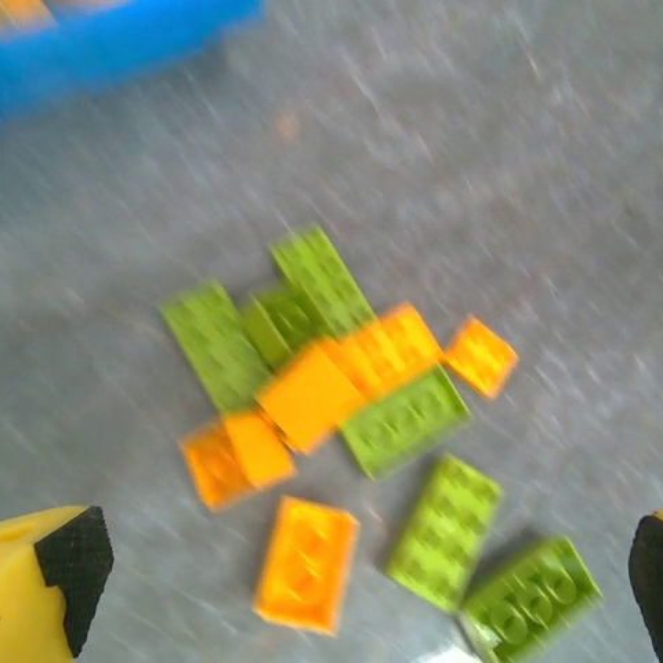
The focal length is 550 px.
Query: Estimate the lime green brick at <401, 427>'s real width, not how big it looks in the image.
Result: ~1.4 inches.
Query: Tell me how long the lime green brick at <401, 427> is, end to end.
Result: ~2.5 inches.
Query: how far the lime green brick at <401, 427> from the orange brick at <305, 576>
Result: ~3.3 inches.
